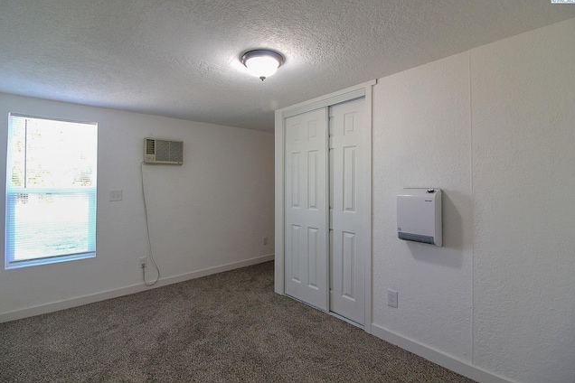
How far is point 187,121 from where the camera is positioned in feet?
12.1

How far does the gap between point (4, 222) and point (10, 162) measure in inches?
23.3

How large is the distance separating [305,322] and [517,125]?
2.25m

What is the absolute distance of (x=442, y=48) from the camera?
173 centimetres

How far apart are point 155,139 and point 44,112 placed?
106 centimetres

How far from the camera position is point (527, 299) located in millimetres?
1563

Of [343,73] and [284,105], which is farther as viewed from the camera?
[284,105]

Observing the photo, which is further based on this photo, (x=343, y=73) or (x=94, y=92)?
(x=94, y=92)

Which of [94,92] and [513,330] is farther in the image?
[94,92]

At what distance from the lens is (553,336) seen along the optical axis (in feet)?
4.89

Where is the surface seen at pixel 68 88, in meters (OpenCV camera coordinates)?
(-1.98, -0.94, 2.40)

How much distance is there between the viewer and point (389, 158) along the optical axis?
7.17 ft

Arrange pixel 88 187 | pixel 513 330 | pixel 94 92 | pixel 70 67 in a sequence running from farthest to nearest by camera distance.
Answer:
1. pixel 88 187
2. pixel 94 92
3. pixel 70 67
4. pixel 513 330

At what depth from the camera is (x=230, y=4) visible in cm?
130

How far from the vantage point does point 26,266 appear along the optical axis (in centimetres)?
267

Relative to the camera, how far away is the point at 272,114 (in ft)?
11.0

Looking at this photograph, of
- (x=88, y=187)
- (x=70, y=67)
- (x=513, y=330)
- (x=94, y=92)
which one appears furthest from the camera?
(x=88, y=187)

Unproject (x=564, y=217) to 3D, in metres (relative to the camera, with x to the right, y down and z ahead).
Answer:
(1.53, 0.14, 1.46)

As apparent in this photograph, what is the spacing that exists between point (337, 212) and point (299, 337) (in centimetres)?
117

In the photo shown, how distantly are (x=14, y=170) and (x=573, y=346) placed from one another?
455 centimetres

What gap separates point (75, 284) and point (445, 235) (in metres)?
3.66

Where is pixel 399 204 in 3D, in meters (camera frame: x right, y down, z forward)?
(0.85, 0.10, 2.01)

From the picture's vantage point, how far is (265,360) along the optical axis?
78.0 inches
